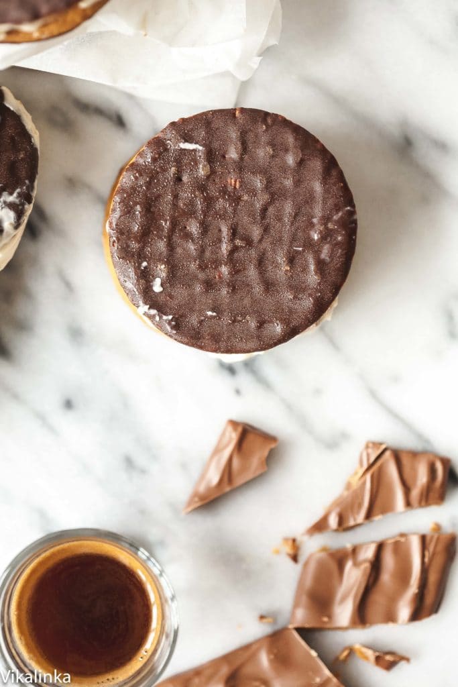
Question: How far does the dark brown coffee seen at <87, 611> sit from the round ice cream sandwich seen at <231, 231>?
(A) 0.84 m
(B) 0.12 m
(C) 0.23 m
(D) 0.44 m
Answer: B

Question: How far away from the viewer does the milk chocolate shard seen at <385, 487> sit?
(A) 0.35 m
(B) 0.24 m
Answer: A

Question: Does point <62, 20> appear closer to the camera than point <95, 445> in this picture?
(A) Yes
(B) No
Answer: A

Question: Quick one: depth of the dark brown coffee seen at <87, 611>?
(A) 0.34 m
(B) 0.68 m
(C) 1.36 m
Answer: A

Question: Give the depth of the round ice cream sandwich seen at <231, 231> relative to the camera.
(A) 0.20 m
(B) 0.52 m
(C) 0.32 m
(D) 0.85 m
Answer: C

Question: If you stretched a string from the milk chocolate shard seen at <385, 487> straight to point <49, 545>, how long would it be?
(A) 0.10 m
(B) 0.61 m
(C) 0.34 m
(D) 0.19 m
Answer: A

